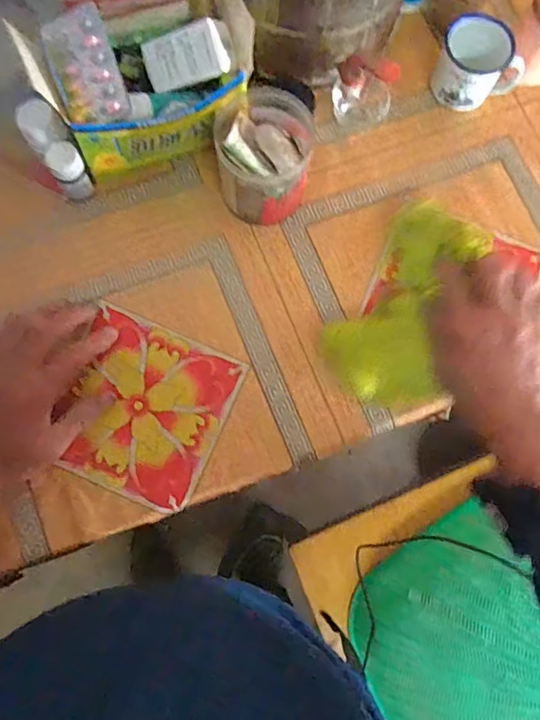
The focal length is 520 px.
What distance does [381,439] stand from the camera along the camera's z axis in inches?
60.70

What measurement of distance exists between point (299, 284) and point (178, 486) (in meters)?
0.221

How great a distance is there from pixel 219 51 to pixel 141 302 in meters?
0.227

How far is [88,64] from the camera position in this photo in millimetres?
422

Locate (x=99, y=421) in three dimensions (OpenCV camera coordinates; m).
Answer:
(-0.153, 0.055, 0.469)

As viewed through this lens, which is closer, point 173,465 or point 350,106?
point 173,465

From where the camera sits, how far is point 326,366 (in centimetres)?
49.6

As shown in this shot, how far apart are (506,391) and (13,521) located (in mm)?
428

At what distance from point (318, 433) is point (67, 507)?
0.761ft

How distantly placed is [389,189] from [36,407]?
1.303 feet

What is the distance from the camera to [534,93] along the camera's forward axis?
1.820 ft

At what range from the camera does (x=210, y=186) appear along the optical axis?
0.521m

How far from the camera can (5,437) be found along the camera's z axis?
445mm

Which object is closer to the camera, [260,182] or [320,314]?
[260,182]

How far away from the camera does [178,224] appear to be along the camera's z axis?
517 millimetres

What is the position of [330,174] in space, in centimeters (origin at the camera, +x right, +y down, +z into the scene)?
(6.2, -18.8, 53.2)

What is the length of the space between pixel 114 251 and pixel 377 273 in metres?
0.259

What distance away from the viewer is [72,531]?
45.8 centimetres

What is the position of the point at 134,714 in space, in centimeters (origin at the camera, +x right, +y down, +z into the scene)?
(-10.9, 28.3, 41.8)

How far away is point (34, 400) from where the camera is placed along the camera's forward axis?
1.480 feet
